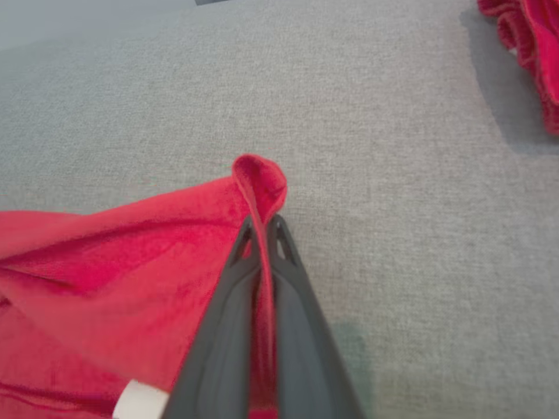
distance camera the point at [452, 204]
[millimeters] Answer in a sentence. From where the picture was taken, the point at [452, 204] is about 142 mm away.
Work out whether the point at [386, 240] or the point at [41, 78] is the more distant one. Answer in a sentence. Between the point at [386, 240] and the point at [41, 78], the more distant from the lens is the point at [41, 78].
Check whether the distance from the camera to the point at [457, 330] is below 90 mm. no
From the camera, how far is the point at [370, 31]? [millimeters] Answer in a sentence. The camera depth at the point at [370, 31] is 214 mm.
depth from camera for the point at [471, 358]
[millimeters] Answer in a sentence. The point at [471, 358] appears at a camera distance of 117 mm.
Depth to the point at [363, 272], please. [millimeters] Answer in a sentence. The picture puts the point at [363, 272] at a depth of 136 mm.
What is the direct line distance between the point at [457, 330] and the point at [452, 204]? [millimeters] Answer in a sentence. Going straight from the point at [457, 330] to the point at [452, 204] covers 58 mm.
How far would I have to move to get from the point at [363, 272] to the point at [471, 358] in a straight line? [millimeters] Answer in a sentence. The actual distance between the point at [363, 272] and the point at [471, 358] is close to 54 mm.
